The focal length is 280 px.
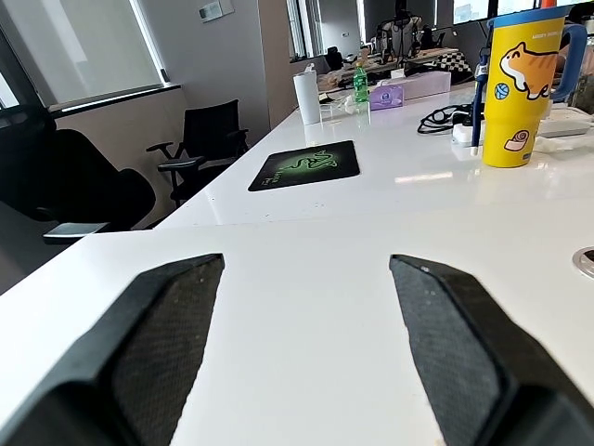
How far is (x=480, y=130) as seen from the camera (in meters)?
0.474

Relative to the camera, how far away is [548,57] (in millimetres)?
358

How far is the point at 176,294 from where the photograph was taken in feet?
0.230

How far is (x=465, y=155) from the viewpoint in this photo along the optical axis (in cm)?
52.2

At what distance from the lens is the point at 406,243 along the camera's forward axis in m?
0.330

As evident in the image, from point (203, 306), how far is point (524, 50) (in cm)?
50.1

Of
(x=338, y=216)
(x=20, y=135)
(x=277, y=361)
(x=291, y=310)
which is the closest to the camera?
(x=277, y=361)

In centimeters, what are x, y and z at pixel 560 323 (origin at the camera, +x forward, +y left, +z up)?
(21.0, -19.4, -6.1)

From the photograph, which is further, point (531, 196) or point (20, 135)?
point (20, 135)

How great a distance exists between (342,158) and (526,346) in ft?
2.095

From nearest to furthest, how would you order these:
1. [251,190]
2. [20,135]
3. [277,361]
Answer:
[277,361], [251,190], [20,135]

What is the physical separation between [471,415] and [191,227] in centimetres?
49.2

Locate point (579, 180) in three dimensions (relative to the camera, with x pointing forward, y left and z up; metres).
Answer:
(0.375, -0.373, 0.084)

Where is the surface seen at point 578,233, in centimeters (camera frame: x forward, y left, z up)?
(28.8, -28.4, 0.9)

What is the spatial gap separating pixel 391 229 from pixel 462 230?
0.262ft

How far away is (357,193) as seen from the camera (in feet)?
1.574

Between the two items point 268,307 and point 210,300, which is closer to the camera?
point 210,300

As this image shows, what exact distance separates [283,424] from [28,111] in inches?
59.12

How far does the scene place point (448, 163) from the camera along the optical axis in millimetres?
507

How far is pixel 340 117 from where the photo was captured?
1039 millimetres

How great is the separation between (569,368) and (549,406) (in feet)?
0.669

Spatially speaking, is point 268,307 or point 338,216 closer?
point 268,307

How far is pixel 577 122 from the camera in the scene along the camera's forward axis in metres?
0.494
